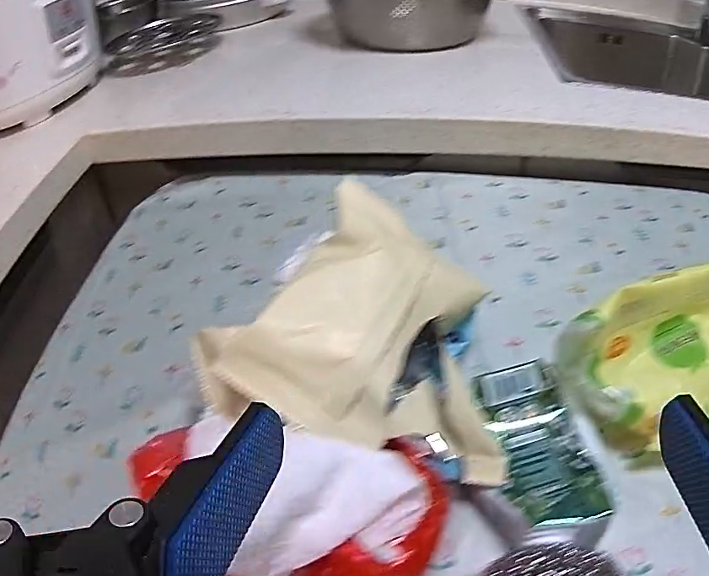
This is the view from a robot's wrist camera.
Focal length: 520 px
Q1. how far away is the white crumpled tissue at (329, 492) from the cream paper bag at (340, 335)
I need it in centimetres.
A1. 7 cm

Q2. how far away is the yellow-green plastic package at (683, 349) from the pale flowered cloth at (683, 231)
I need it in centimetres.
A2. 21 cm

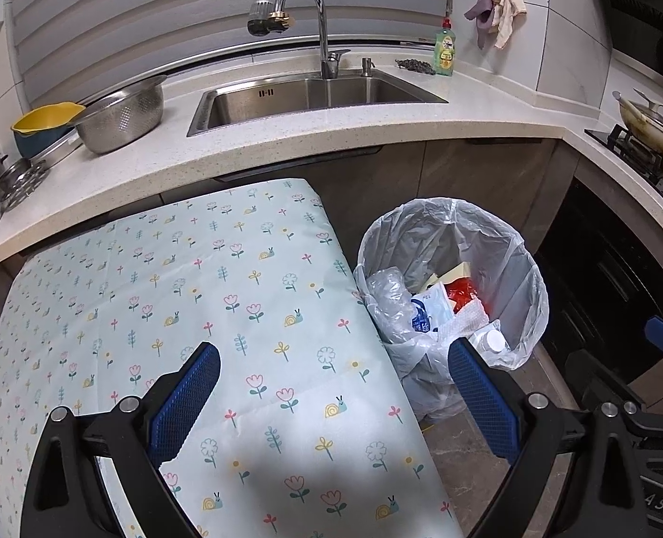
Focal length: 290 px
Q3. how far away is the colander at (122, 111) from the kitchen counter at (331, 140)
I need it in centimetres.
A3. 45 cm

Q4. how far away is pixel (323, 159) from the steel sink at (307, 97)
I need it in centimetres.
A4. 49 cm

